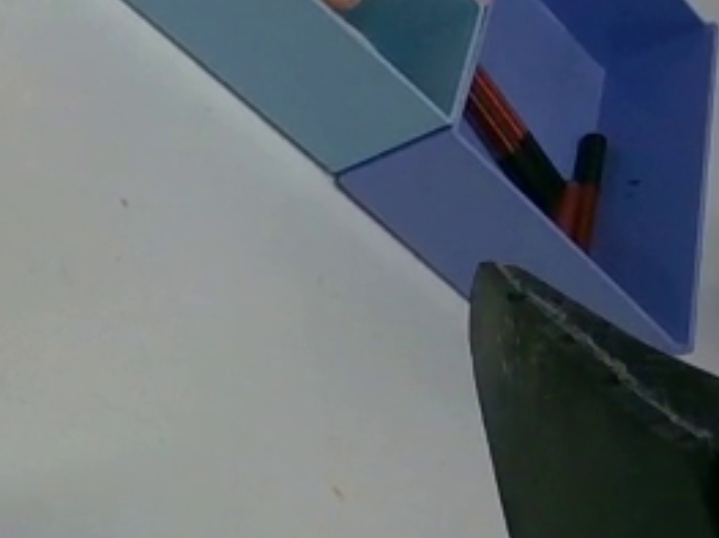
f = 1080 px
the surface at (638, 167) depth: 24 inches
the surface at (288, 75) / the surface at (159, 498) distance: 7 inches
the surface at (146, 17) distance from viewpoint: 17 inches
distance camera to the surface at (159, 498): 15 inches
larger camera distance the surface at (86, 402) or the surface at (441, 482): The surface at (441, 482)
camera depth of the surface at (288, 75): 17 inches
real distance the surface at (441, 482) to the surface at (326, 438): 3 inches
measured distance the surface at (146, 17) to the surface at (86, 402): 6 inches
